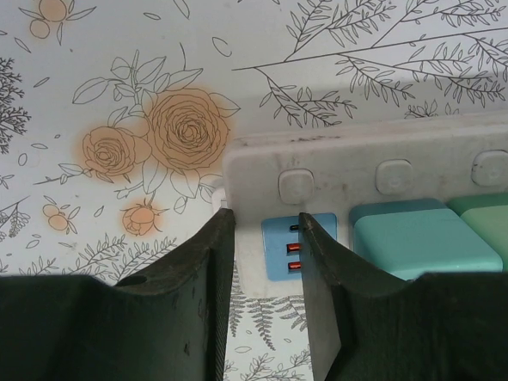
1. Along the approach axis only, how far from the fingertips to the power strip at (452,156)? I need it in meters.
~0.017 m
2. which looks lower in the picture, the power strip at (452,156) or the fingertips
the fingertips
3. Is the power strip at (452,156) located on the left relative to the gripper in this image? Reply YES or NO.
NO
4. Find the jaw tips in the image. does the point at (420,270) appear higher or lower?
lower
